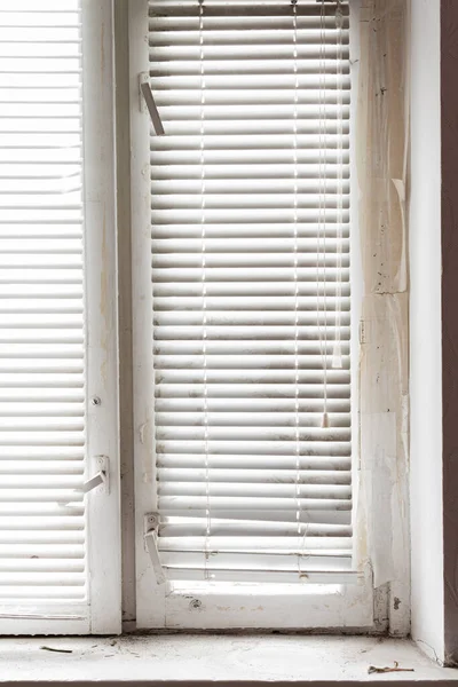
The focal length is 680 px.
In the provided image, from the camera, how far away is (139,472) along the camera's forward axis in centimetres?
129

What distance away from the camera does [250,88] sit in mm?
1255

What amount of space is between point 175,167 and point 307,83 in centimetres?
29

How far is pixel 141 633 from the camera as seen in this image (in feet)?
4.27

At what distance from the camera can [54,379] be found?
1.28m

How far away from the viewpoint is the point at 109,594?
4.18ft

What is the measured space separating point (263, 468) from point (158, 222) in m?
0.51

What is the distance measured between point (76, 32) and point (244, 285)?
0.56 meters

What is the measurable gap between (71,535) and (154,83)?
34.1 inches

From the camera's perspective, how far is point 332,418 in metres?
1.28

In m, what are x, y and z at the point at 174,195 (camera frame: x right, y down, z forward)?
(-0.10, -0.28, 1.28)

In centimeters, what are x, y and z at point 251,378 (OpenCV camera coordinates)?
(4, 7, 128)

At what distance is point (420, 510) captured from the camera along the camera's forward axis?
1220 mm

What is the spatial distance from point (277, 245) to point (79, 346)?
0.42 meters

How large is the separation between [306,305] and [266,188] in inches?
9.1

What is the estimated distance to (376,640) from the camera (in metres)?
1.27

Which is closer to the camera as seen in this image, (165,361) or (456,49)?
(456,49)

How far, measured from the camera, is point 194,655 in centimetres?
121

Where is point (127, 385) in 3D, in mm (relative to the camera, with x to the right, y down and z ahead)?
(-196, 81, 1307)
